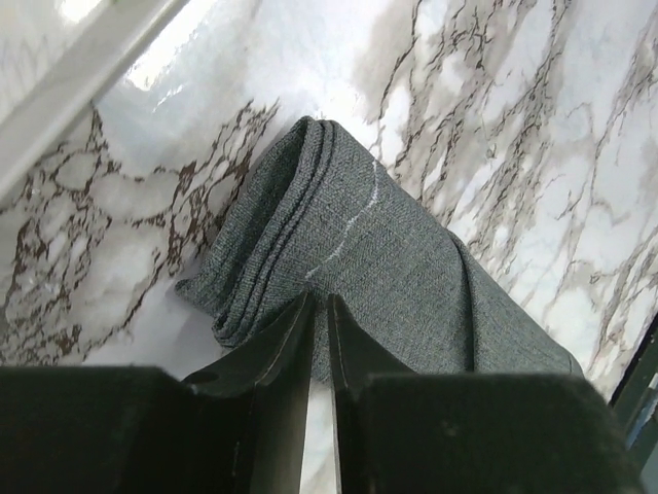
Please determine whether the folded case at (391, 257) is closer to the camera than point (169, 19). True or false? Answer: false
Point (49, 60) — depth? Answer: Depth: 10.5 centimeters.
From where this photo was taken, how far away is point (103, 433)? Answer: It's roughly 3.1 centimeters from the lens.
How far is the folded case at (391, 257) from point (607, 155)? Answer: About 20.0 centimeters.
Which of these is closer to the viewer: point (607, 155) or point (32, 231)? Answer: Looks like point (32, 231).
Tell me how far into the scene point (67, 351) sits, measured from the camera. Answer: Close to 12.7 centimeters.
